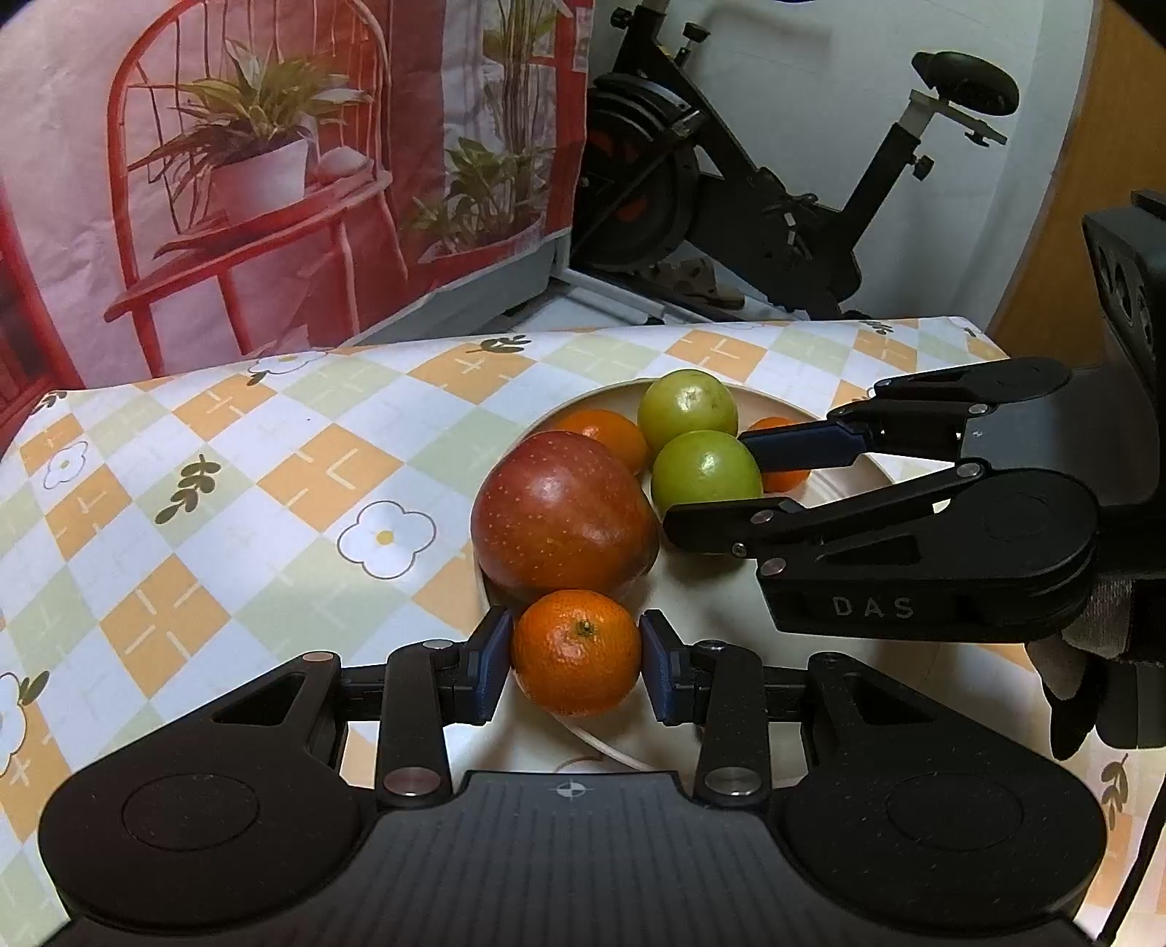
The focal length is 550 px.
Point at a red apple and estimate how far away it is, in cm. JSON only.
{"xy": [560, 514], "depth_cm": 16.2}
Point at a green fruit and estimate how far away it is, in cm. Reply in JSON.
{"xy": [682, 402], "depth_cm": 23.2}
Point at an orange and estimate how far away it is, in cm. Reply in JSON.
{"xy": [576, 642], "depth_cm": 13.4}
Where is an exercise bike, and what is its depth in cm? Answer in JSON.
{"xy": [646, 195], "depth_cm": 108.9}
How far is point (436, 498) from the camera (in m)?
0.243
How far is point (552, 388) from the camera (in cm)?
30.3
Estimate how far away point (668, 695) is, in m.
0.104
